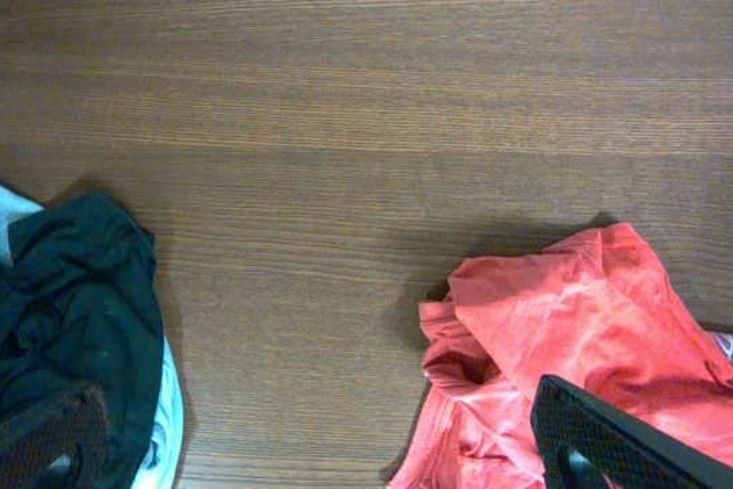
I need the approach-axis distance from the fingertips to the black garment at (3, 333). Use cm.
18.9
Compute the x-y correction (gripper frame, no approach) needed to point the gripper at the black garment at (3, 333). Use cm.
23.6 left, 12.8 down
